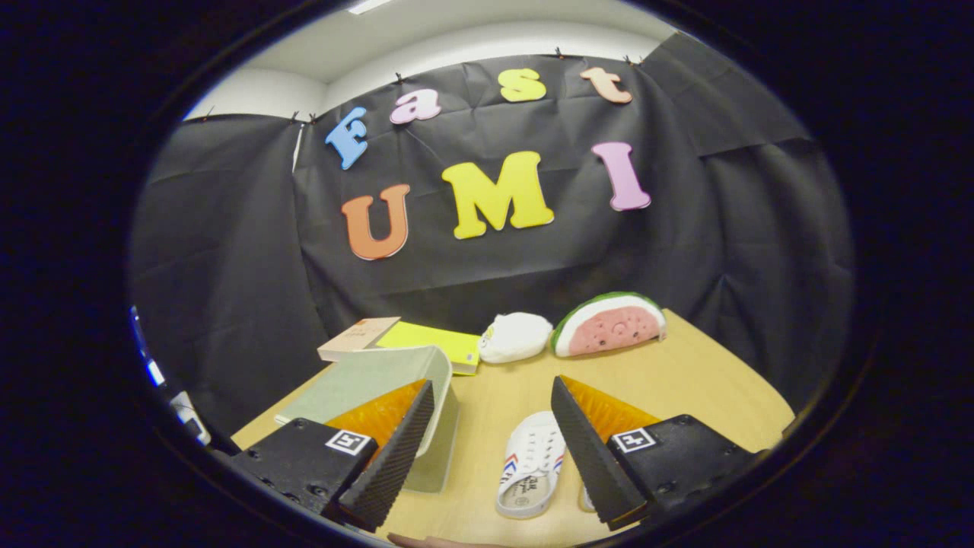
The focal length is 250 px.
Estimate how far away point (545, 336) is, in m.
0.573
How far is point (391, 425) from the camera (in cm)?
8.8
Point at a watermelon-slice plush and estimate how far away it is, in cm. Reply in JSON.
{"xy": [609, 324], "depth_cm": 51.2}
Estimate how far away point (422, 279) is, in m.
0.868
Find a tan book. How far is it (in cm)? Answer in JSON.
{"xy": [358, 336], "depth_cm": 59.0}
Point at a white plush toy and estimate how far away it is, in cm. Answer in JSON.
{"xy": [515, 336], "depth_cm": 55.8}
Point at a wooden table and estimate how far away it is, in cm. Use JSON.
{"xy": [684, 380], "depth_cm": 32.5}
